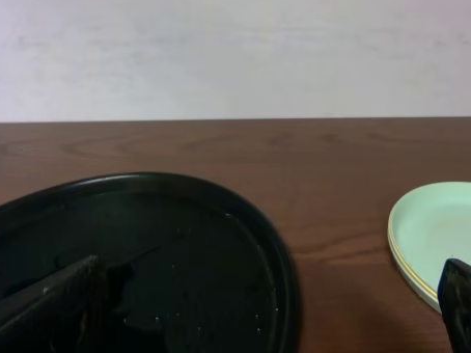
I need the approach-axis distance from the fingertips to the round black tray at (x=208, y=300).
5.6 in.
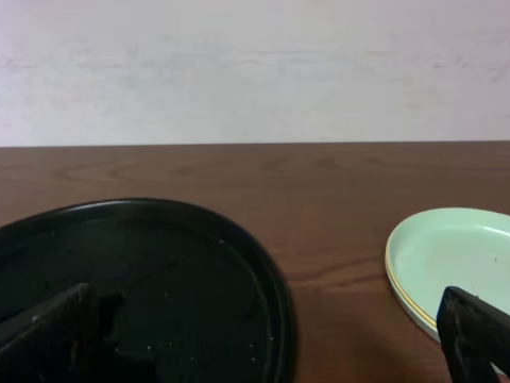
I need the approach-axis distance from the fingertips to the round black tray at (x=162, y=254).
9.3 in.
